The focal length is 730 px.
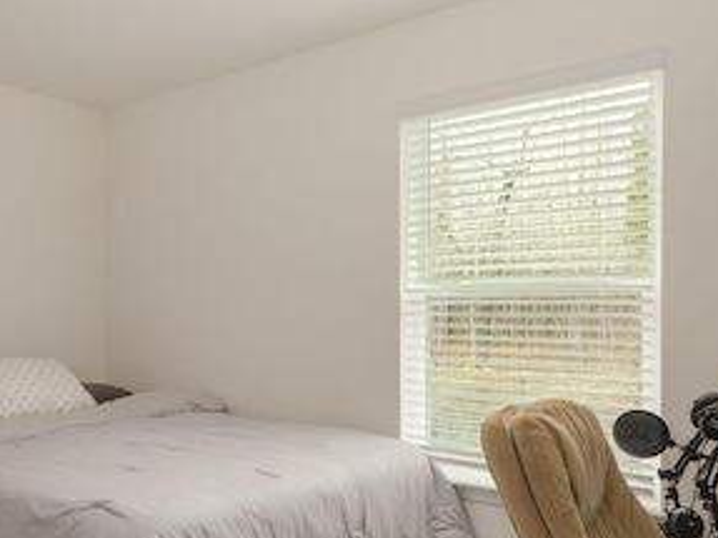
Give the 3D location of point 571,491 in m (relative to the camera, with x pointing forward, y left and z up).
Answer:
(1.51, -0.39, -0.44)

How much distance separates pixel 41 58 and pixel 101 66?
30 centimetres

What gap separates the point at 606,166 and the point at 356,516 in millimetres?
1545

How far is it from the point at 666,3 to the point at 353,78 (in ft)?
3.90

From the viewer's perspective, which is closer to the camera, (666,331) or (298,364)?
(666,331)

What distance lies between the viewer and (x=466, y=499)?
118 inches

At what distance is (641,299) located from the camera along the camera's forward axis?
286 cm

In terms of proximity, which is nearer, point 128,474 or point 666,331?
point 128,474

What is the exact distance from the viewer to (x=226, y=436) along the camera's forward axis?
114 inches

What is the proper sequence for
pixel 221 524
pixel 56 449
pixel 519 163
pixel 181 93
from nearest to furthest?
pixel 221 524
pixel 56 449
pixel 519 163
pixel 181 93

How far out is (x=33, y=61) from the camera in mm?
3421

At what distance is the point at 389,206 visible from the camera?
3303 millimetres

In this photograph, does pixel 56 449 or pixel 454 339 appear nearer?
pixel 56 449

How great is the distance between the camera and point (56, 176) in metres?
4.01

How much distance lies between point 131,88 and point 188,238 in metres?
0.89

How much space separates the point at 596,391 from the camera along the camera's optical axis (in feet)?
9.56

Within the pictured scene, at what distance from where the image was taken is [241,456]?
8.28 feet

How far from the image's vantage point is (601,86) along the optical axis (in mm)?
2951

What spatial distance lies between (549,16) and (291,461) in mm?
1896

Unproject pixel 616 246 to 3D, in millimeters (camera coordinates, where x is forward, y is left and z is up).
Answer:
(2912, -879, 66)

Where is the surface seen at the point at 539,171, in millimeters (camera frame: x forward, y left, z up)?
(3065, -646, 358)

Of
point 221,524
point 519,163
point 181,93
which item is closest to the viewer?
point 221,524

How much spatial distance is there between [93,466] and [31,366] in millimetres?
1273
